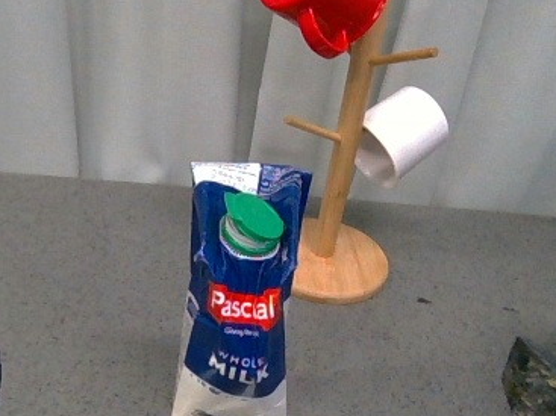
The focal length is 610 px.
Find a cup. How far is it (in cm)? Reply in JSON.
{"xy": [406, 126], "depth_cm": 51.8}
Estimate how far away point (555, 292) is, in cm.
59.0
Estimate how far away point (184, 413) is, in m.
0.352
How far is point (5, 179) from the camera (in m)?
0.718
